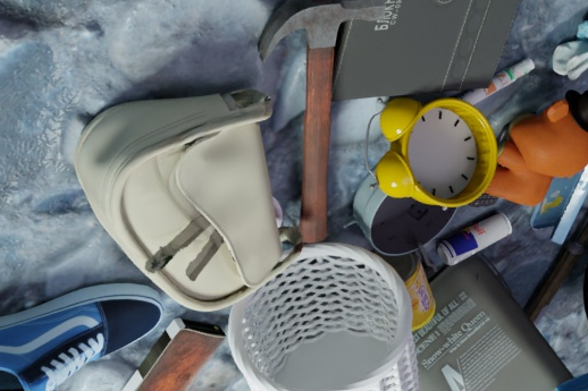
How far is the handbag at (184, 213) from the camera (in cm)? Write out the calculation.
Edges: (184, 96), (186, 308)
Actual span across the view ≈ 19.4 cm
Span in the image = √((186 − 184)² + (308 − 96)²) = 212 px
Focal length ≈ 1040 px
Depth = focal length × actual span / span in the image = 1040 × 19.4 / 212 = 95.2 cm
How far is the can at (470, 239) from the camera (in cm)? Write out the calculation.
Edges: (439, 256), (509, 219)
Actual span across the view ≈ 9.9 cm
Span in the image = √((509 − 439)² + (256 − 219)²) = 79 px
Depth = focal length × actual span / span in the image = 1040 × 9.9 / 79 = 130.3 cm
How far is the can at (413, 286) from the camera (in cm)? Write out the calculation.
Edges: (386, 254), (419, 330)
Actual span across the view ≈ 9.8 cm
Span in the image = √((419 − 386)² + (330 − 254)²) = 83 px
Depth = focal length × actual span / span in the image = 1040 × 9.8 / 83 = 122.8 cm
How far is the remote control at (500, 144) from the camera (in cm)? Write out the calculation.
Edges: (510, 124), (475, 207)
Actual span across the view ≈ 10.9 cm
Span in the image = √((510 − 475)² + (207 − 124)²) = 90 px
Depth = focal length × actual span / span in the image = 1040 × 10.9 / 90 = 126.0 cm
